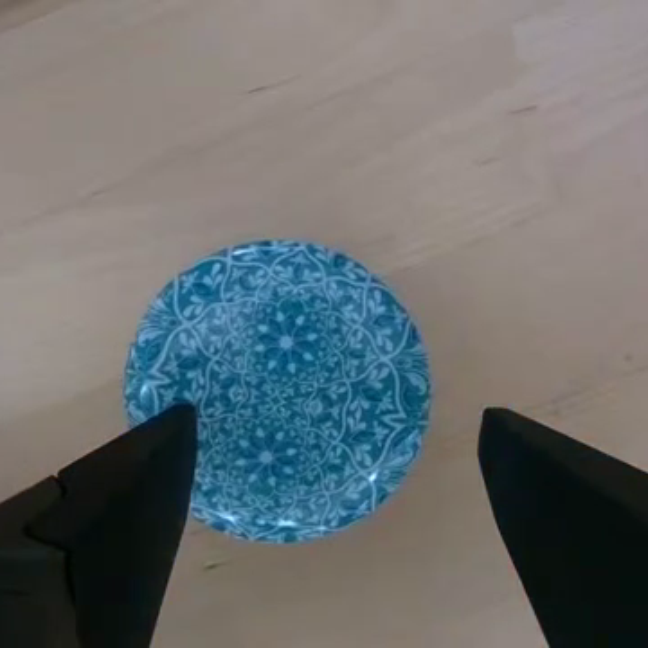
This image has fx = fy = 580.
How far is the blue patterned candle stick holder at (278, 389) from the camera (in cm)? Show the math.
Physical size: about 6.3 cm
Edges: (197, 262), (368, 514)
Size in the image = sqrt((368 - 197)^2 + (514 - 262)^2) = 305 px
Distance from the camera = focal length * physical size / size in the image = 580 * 6.3 / 305 = 12.0 cm
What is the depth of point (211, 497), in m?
0.120
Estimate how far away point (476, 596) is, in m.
0.162
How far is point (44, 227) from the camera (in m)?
0.154
